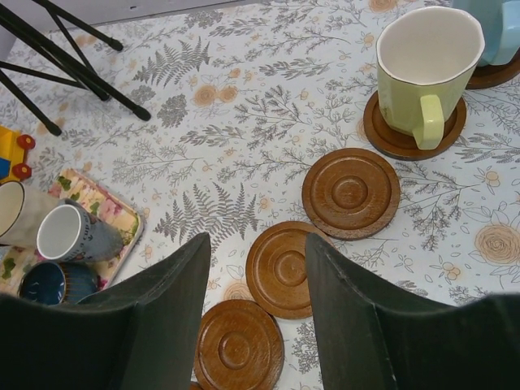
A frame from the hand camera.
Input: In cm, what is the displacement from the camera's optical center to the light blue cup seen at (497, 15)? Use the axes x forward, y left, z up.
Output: (28.3, -21.2, 16.3)
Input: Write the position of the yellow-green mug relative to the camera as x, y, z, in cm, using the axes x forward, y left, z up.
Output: (29.2, -15.8, 13.8)
